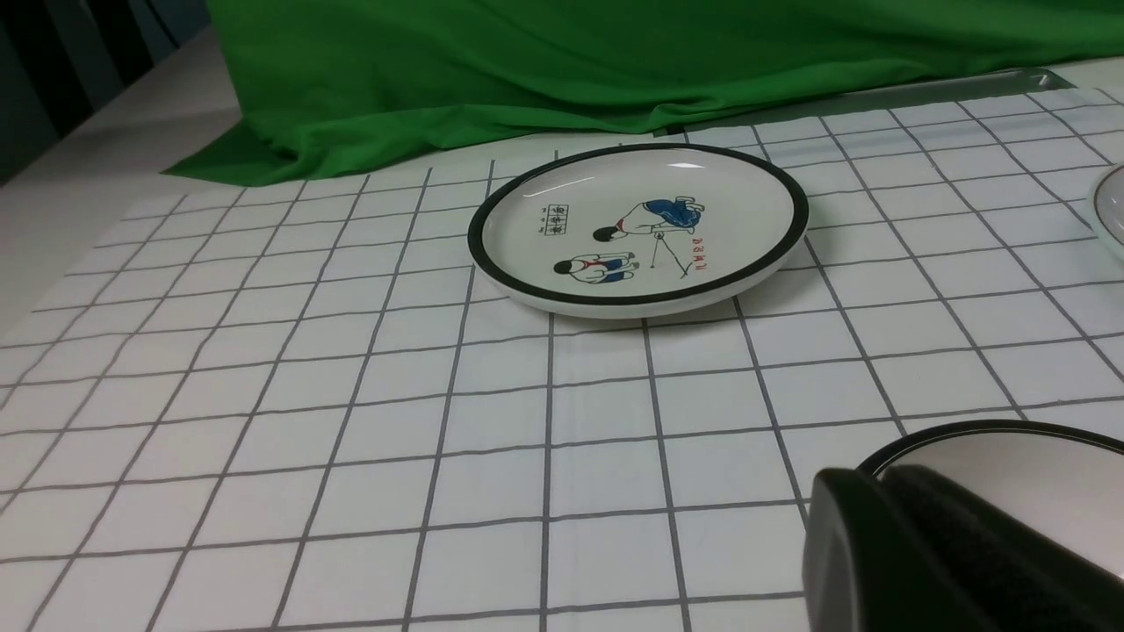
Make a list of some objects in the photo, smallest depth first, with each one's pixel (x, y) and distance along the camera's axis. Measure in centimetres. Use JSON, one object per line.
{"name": "white plate", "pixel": [1062, 483], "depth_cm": 23.4}
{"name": "white plate", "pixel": [653, 229], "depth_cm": 46.2}
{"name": "green cloth", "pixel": [324, 88], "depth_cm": 60.7}

